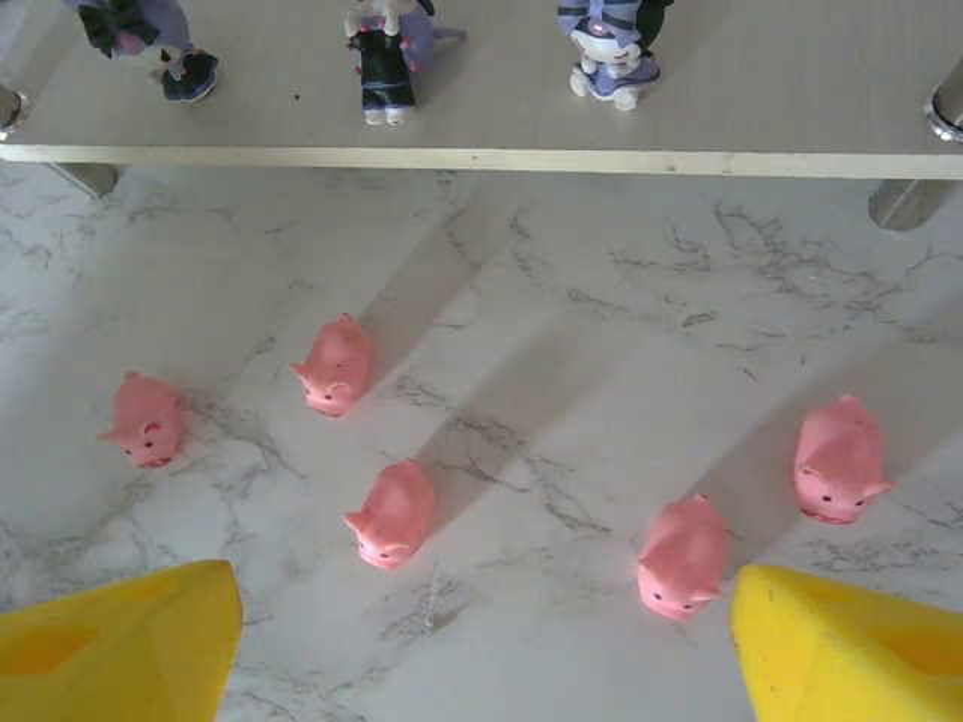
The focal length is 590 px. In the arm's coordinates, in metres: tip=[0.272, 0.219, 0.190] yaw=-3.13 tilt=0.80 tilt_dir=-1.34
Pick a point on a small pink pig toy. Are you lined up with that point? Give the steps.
Small pink pig toy: at (683, 555)
Where the gripper would land, going straight down: (575, 584)
Offset right in the image ≈ 0.044 m
Offset up in the image ≈ 0.010 m
Image right, in the arm's axes = (cos(yaw), sin(yaw)) = (cos(-3.13), sin(-3.13)) = (-1.000, -0.012)
Image up, in the arm's axes = (-sin(yaw), cos(yaw)) = (0.012, -1.000)
Move = offset right · image right + offset up · image up = 0.044 · (-1.000, -0.012) + 0.010 · (0.012, -1.000) = (-0.044, -0.011) m
New position = tip + move = (0.272, 0.219) + (-0.044, -0.011) = (0.228, 0.208) m
Length of the move = √((-0.044)² + (-0.011)²) = 0.045 m
Lined up (within 0.02 m)? 0.045 ≥ 0.02, so no
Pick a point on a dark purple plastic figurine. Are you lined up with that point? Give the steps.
Dark purple plastic figurine: at (145, 30)
Where the gripper would land, going straight down: (575, 584)
Offset right in the image ≈ -0.164 m
Offset up in the image ≈ 0.223 m
Image right, in the arm's axes = (cos(yaw), sin(yaw)) = (cos(-3.13), sin(-3.13)) = (-1.000, -0.012)
Image up, in the arm's axes = (-sin(yaw), cos(yaw)) = (0.012, -1.000)
Move = offset right · image right + offset up · image up = -0.164 · (-1.000, -0.012) + 0.223 · (0.012, -1.000) = (0.167, -0.221) m
New position = tip + move = (0.272, 0.219) + (0.167, -0.221) = (0.439, -0.002) m
Length of the move = √(0.167² + (-0.221)²) = 0.277 m
Lined up (within 0.02 m)? 0.277 ≥ 0.02, so no
